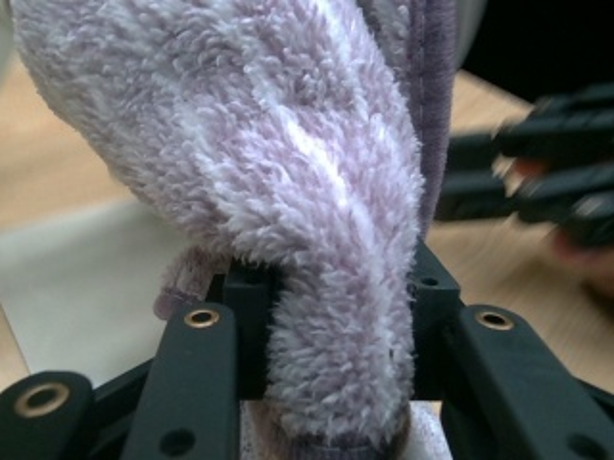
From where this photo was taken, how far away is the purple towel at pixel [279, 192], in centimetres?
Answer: 7.4 centimetres
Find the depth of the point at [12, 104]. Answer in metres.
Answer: 0.258 metres
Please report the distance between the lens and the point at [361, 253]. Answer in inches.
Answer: 2.9 inches
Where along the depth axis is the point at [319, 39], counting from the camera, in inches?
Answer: 3.0 inches
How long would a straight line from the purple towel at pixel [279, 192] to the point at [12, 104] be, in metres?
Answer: 0.273 metres
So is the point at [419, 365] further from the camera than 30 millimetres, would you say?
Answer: Yes
